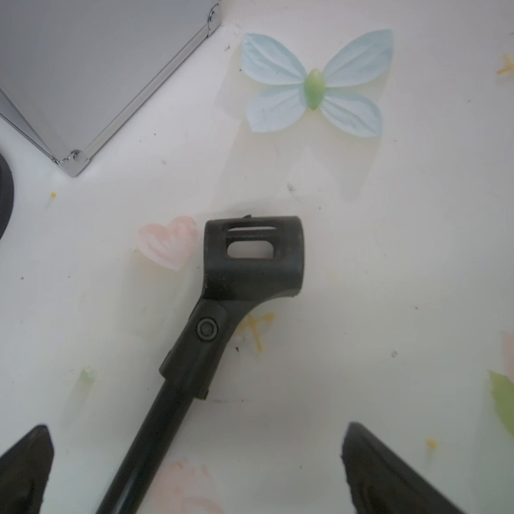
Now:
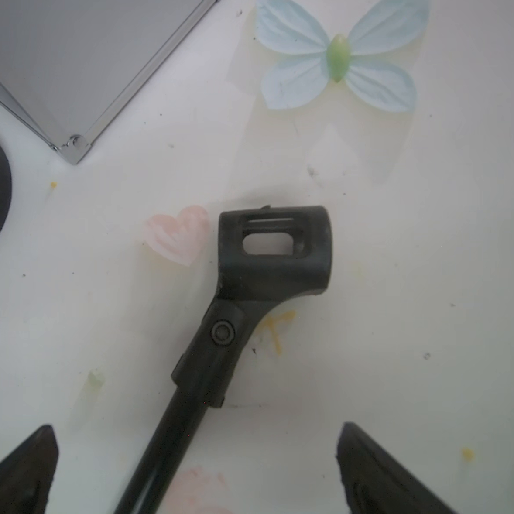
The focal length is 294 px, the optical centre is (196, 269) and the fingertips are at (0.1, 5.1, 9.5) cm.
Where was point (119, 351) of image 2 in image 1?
[110, 350]
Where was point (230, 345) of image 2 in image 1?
[213, 340]
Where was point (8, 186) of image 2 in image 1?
[11, 195]
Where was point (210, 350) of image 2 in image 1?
[196, 345]
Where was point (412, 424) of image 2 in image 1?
[383, 417]
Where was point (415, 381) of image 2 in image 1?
[385, 377]
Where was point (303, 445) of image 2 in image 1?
[286, 439]
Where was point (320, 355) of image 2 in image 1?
[298, 354]
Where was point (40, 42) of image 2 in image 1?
[48, 67]
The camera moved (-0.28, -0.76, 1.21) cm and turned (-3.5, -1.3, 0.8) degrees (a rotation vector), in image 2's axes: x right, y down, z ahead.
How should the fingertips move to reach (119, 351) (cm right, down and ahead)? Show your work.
Match in image 1: (110, 350)
Lens distortion: small
Without the rotation = (110, 350) rotated by (3.5, 1.3, -0.8) degrees = (119, 332)
Shift in y = 332 − 351 = -19 px
Pixels from centre = 332 − 269 = 63 px
Depth = (focal length × move down − pixels from centre × move ahead) ÷ shift = (294 × (-0.76) − 63 × 1.21) ÷ (-19) = (-223.44 − 76.23) ÷ (-19) = -299.67 ÷ (-19) = 15.8 cm
Right of the camera ≈ -4.1 cm
Down from the camera ≈ 4.1 cm
From the fingertips = (right, down, depth) − fingertips = (-4.1, 4.1, 15.8) − (0.1, 5.1, 9.5) = (-4.2, -1.0, 6.3) cm
Between the fingers? no
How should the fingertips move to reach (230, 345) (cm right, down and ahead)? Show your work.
Match in image 1: (213, 340)
Lens distortion: small
Without the rotation = (213, 340) rotated by (3.5, 1.3, -0.8) degrees = (220, 321)
Shift in y = 321 − 345 = -24 px
Pixels from centre = 321 − 269 = 52 px
Depth = (focal length × move down − pixels from centre × move ahead) ÷ shift = (294 × (-0.76) − 52 × 1.21) ÷ (-24) = (-223.44 − 62.92) ÷ (-24) = -286.36 ÷ (-24) = 11.9 cm
Right of the camera ≈ 1.4 cm
Down from the camera ≈ 2.9 cm
From the fingertips = (right, down, depth) − fingertips = (1.4, 2.9, 11.9) − (0.1, 5.1, 9.5) = (1.3, -2.2, 2.4) cm
Between the fingers? no
